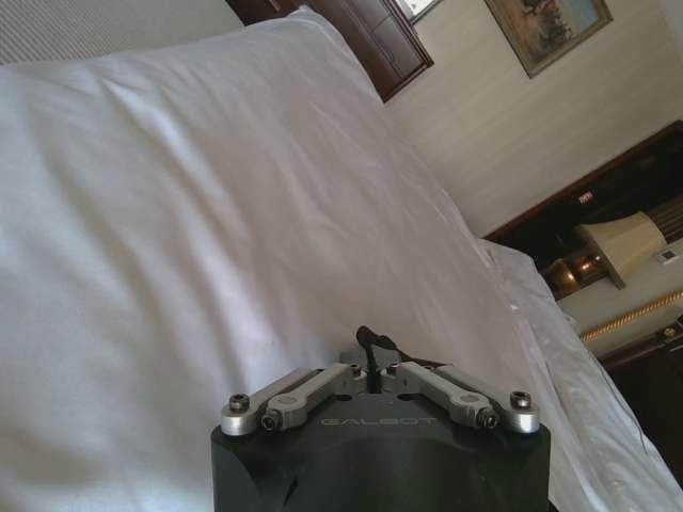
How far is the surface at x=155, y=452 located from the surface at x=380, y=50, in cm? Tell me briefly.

roughly 284.9cm

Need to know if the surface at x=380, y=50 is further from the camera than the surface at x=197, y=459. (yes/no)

Yes

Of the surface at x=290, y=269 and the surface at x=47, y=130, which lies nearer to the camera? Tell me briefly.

The nearer one is the surface at x=47, y=130.

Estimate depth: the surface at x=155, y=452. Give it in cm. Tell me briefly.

15.7cm from the camera.

